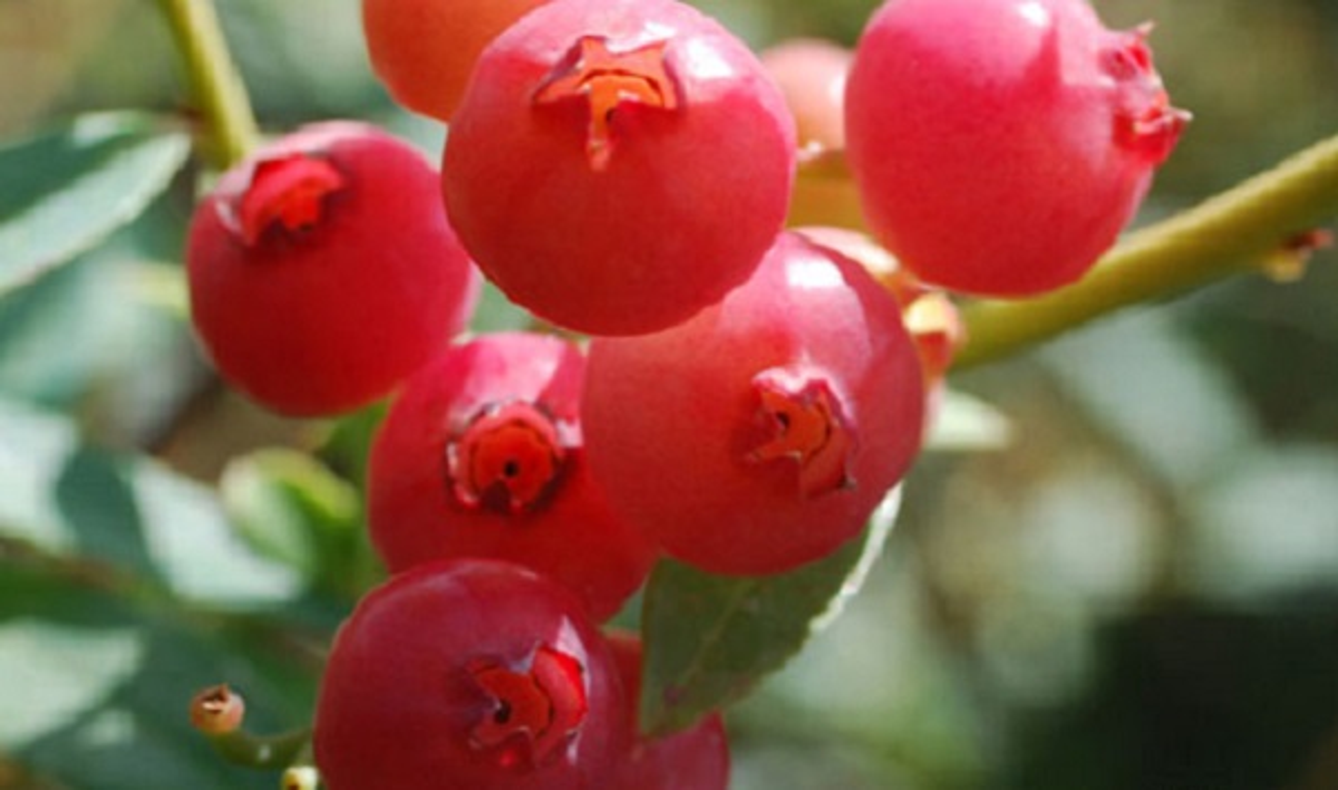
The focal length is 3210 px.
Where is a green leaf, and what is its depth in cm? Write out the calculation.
Position in the image: (739, 625)
Edges: (643, 686), (899, 503)
Size in the image = √((899 − 643)² + (686 − 503)²) = 315 px
Real size ≈ 1.2 cm
Distance from the camera = focal length × real size ÷ size in the image = 3210 × 1.2 ÷ 315 = 12.2 cm
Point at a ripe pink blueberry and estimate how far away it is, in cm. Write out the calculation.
Position in the image: (761, 413)
Edges: (614, 507), (904, 329)
Size in the image = √((904 − 614)² + (507 − 329)²) = 340 px
Real size ≈ 1.2 cm
Distance from the camera = focal length × real size ÷ size in the image = 3210 × 1.2 ÷ 340 = 11.3 cm
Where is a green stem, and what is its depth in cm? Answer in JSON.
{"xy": [262, 748], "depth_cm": 12.1}
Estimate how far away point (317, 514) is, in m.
0.167
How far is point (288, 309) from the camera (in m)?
0.132
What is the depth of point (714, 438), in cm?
11.6
